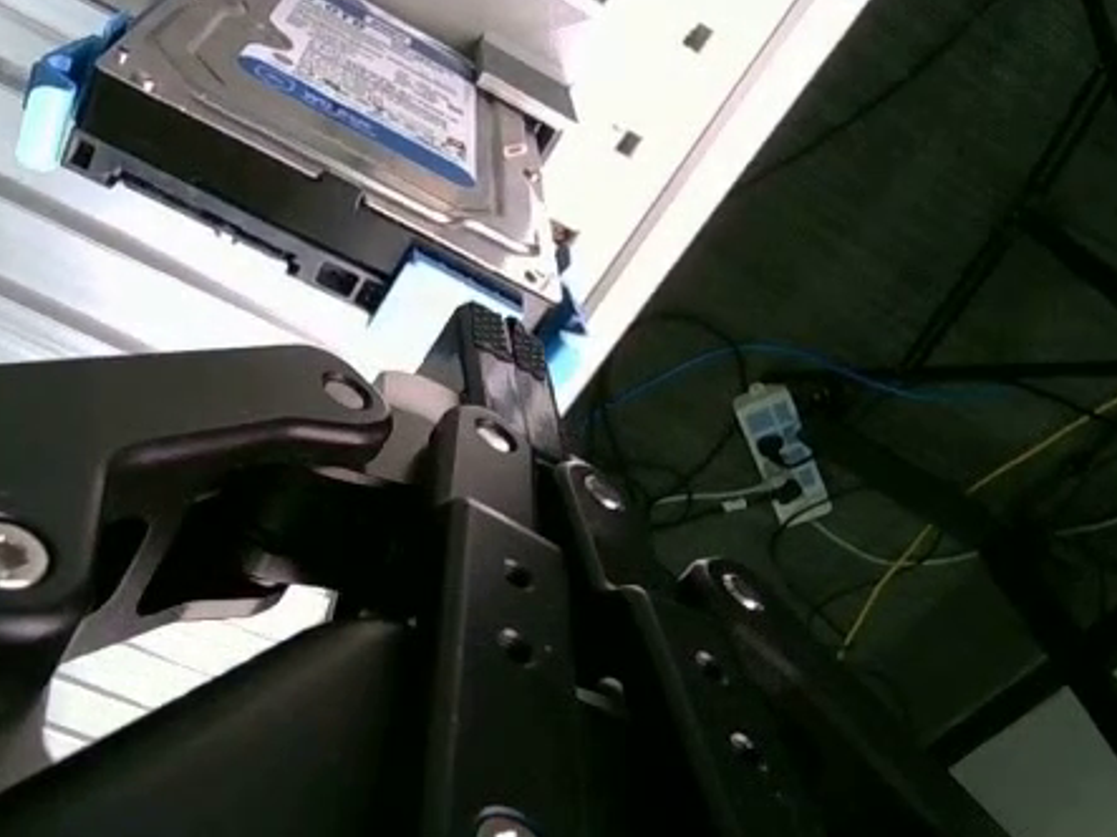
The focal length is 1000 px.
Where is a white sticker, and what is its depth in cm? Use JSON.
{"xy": [359, 66], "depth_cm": 25.0}
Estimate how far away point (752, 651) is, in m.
0.110
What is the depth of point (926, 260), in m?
1.225
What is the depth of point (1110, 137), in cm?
112.6
